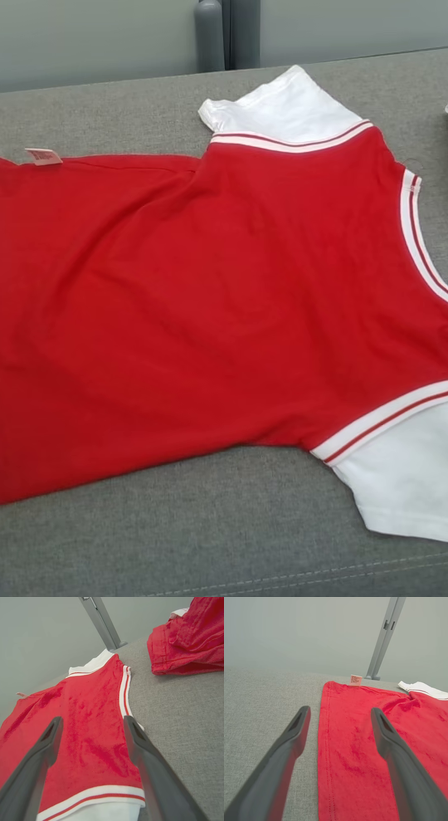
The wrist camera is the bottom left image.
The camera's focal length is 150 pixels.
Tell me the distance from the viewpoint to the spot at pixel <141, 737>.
I'd estimate 0.087 m.

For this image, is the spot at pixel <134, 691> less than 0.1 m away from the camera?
no

